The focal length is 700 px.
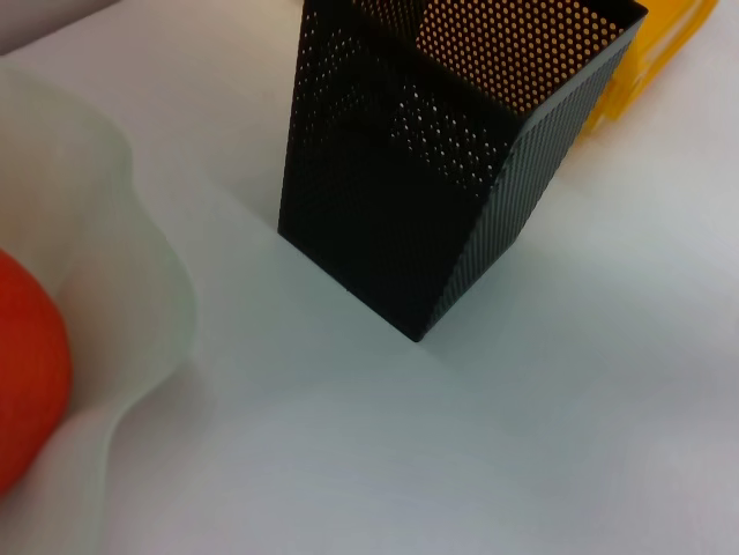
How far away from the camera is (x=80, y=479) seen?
0.162m

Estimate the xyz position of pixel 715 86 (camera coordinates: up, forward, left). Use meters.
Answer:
(0.105, 0.381, -0.189)

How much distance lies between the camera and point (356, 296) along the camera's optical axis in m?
0.264

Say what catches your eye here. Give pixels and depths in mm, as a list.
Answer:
- pen holder [439,174]: 201 mm
- yellow trash can [658,46]: 300 mm

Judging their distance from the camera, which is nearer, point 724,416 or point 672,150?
point 724,416

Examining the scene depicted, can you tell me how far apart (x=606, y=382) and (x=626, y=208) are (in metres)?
0.093

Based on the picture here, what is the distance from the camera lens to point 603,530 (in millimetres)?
229

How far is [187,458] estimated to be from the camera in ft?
0.726

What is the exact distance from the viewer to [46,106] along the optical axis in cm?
22.4

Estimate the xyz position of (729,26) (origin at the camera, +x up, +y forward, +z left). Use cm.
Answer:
(15.1, 41.9, -21.7)

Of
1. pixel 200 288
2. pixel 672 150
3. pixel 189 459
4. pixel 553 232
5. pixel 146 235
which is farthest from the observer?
pixel 672 150

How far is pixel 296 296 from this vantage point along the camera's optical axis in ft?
0.858

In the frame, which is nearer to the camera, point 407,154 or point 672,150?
point 407,154

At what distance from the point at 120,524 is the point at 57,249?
0.085 meters

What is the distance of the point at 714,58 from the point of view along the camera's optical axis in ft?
1.298

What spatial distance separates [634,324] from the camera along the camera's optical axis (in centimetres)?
27.9

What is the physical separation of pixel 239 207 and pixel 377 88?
102 mm

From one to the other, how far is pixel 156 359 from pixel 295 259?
0.316 ft
